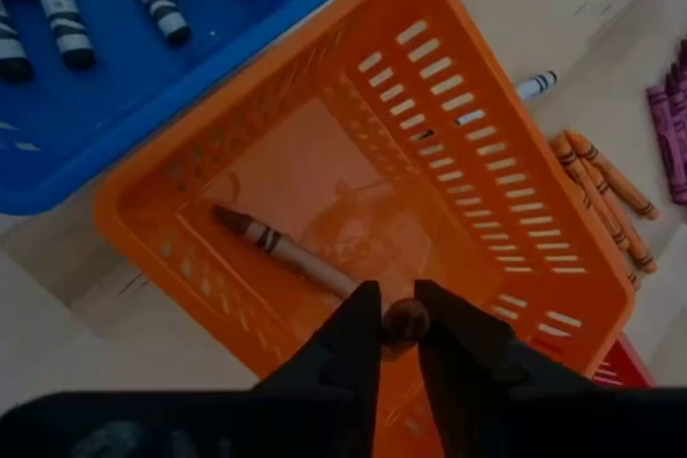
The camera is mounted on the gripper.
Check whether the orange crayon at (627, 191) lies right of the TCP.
Yes

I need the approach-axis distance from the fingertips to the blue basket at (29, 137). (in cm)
Approx. 2.9 centimeters

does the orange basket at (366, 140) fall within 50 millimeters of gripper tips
No

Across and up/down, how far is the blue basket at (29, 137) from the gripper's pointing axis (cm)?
10.8 centimeters left; 3.6 centimeters up

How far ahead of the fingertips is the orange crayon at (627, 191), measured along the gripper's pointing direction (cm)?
Approx. 14.7 centimeters

